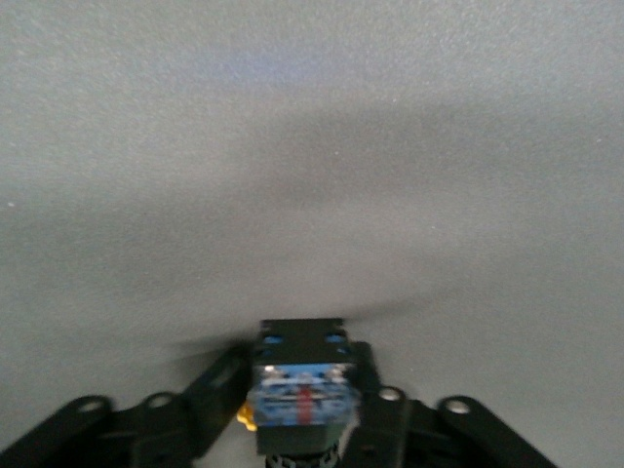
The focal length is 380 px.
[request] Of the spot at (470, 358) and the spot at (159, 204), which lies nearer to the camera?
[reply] The spot at (159, 204)
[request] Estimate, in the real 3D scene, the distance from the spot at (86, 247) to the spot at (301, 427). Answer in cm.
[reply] 9.9cm
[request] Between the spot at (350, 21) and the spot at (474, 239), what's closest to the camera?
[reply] The spot at (350, 21)
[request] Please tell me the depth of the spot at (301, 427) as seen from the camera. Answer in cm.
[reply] 13.0cm
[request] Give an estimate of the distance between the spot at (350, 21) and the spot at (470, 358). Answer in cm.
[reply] 14.1cm
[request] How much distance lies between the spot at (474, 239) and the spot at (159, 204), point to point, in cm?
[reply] 11.7cm
